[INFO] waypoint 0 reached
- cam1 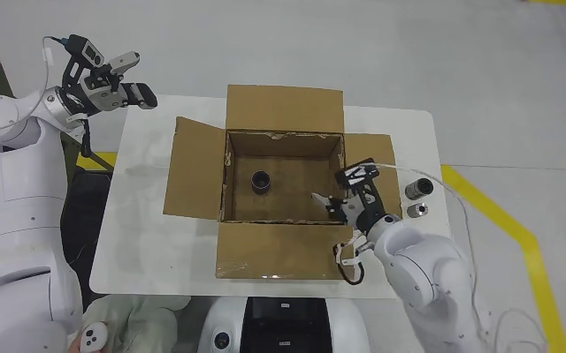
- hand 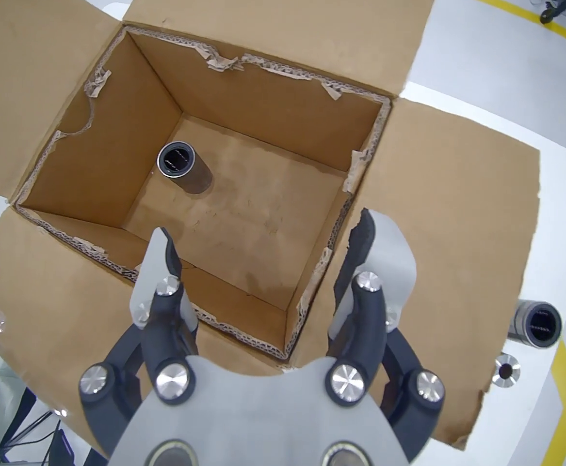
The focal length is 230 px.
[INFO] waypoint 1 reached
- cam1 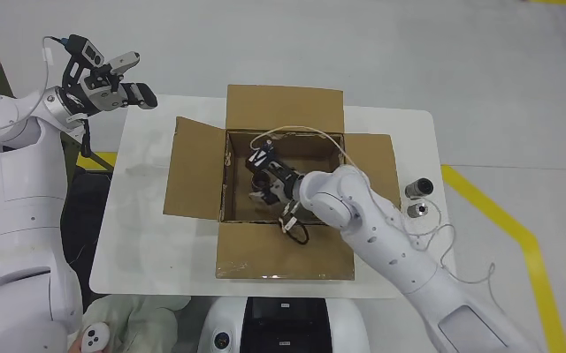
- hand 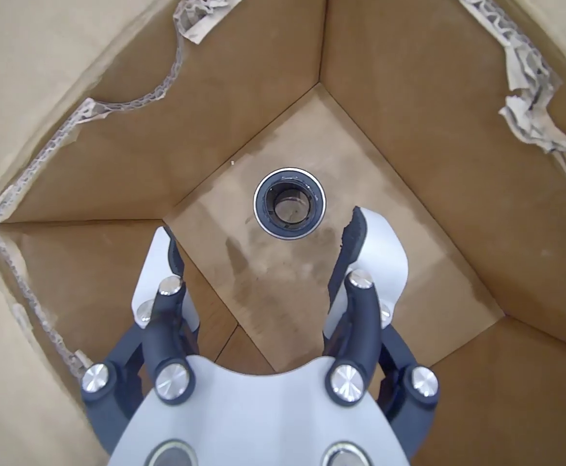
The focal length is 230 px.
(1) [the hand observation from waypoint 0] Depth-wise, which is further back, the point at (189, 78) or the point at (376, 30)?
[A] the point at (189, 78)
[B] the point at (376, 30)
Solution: A
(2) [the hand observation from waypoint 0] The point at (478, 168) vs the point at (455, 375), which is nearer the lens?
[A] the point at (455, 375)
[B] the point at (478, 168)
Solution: A
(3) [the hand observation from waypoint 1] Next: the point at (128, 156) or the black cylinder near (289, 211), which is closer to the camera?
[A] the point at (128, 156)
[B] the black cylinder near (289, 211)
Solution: A
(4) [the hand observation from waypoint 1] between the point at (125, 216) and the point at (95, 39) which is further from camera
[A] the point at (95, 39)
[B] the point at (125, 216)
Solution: B
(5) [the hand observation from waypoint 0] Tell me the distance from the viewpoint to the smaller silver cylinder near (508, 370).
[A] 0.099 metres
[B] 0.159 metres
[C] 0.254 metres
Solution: C
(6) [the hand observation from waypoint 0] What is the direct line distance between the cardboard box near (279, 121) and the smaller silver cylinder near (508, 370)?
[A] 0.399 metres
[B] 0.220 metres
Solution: A
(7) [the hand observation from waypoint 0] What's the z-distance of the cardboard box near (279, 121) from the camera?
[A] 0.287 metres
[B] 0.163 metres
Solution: A
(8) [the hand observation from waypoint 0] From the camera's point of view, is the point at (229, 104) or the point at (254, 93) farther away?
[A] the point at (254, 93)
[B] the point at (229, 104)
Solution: B
